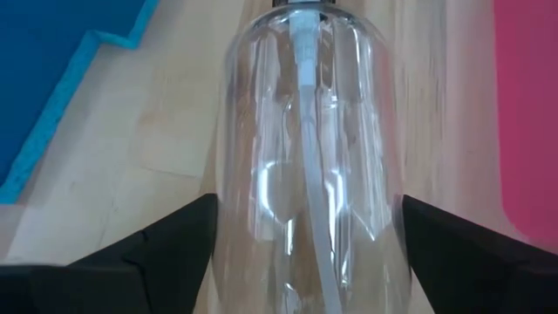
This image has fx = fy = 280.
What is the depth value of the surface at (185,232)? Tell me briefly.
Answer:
Around 0.079 metres.
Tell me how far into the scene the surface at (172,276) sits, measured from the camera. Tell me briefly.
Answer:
That's 0.072 metres.
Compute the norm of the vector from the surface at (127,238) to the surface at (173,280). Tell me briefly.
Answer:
That's roughly 0.016 metres.
